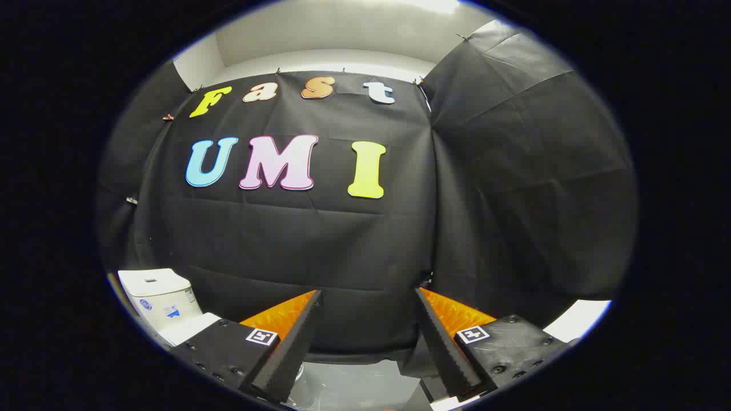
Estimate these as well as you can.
pixel (x=212, y=176) range from camera (centimetres): 70.6
pixel (x=443, y=194) behind pixel (x=487, y=183) (depth) (centimetres): 20.3
real distance the black cloth wall near (x=297, y=245) to pixel (x=381, y=152) (centimetres): 61.3
camera depth of pixel (x=390, y=154) (centimetres): 84.6
depth to pixel (x=324, y=199) (centimetres): 78.4
the black cloth wall near (x=297, y=245) range from camera (centimetres): 73.2
pixel (x=381, y=152) distance from lens (centimetres): 84.2
pixel (x=343, y=184) depth value (centimetres): 80.5
